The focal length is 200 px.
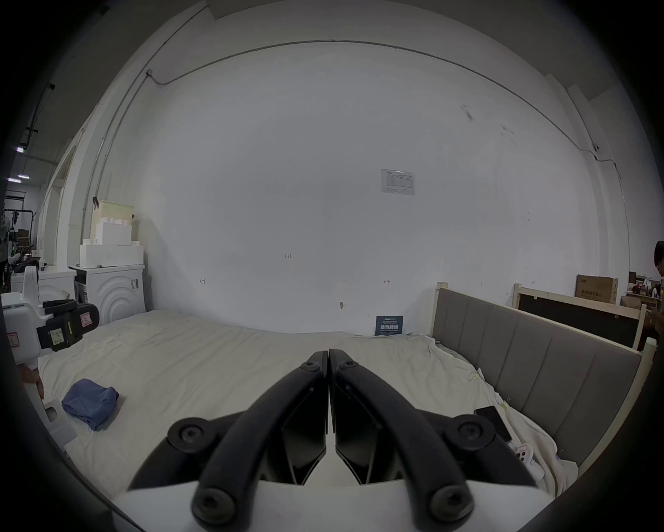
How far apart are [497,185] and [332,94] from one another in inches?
58.20

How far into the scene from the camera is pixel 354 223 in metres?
1.160

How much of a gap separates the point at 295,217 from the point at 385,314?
81.6cm

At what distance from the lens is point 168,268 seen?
119.9cm

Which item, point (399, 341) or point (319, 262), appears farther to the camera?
point (319, 262)

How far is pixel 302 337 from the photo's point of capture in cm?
106.7

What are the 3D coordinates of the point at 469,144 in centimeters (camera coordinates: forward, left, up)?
(111.2, -108.4, 96.3)

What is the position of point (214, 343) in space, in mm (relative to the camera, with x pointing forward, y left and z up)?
(826, 593, -388)

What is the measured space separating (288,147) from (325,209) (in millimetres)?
520

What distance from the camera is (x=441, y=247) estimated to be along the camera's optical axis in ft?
3.789

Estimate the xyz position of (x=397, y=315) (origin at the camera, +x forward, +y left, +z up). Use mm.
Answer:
(1176, -414, -305)

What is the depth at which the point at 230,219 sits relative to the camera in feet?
3.840

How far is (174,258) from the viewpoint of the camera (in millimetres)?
1194

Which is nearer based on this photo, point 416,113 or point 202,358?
point 202,358

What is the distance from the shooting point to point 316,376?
0.077 m

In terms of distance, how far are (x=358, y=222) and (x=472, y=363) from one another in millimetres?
958

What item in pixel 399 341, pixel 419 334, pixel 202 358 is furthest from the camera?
pixel 419 334

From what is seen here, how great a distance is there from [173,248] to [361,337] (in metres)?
1.505

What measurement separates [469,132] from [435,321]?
151.6cm

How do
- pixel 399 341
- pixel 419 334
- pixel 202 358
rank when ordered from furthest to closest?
pixel 419 334, pixel 399 341, pixel 202 358

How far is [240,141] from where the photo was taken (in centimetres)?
114.1

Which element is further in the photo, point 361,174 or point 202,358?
point 361,174

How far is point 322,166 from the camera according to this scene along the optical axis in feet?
3.759
